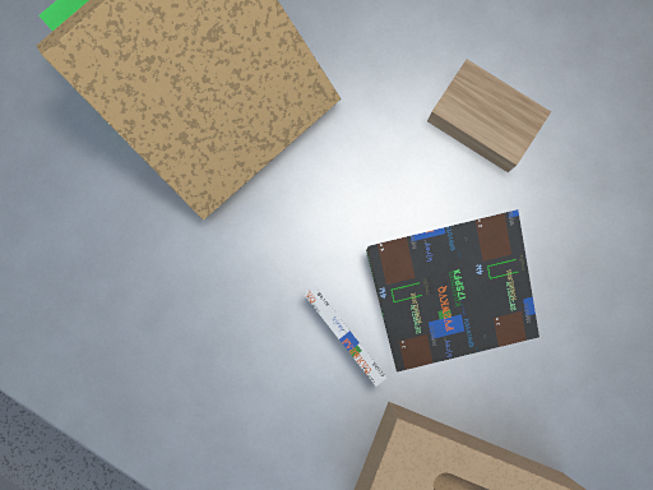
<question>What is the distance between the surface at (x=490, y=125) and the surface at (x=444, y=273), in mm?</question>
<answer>About 106 mm</answer>
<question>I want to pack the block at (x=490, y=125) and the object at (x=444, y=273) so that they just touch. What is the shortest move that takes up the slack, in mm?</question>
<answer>About 31 mm</answer>
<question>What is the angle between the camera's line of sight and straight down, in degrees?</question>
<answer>About 6 degrees</answer>
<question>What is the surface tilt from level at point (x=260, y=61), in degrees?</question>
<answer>About 45 degrees</answer>
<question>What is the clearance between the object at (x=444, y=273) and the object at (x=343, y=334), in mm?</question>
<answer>About 8 mm</answer>
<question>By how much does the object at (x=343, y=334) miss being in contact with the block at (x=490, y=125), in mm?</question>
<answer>About 144 mm</answer>
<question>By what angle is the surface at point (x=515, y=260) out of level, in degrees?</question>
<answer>About 19 degrees</answer>
